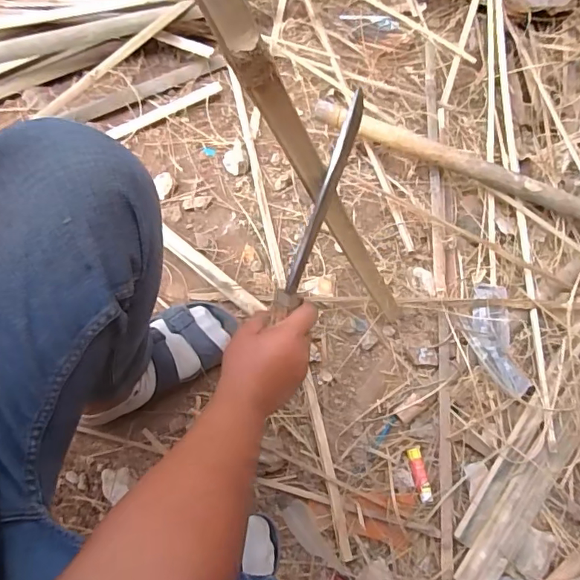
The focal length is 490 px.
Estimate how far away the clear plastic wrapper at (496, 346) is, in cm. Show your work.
Edge pixels: (481, 283), (512, 397)
Actual size ≈ 18.6 cm
Size in the image = √((512 − 481)² + (397 − 283)²) = 118 px
Depth = focal length × actual size ÷ size in the image = 490 × 18.6 ÷ 118 = 77.2 cm
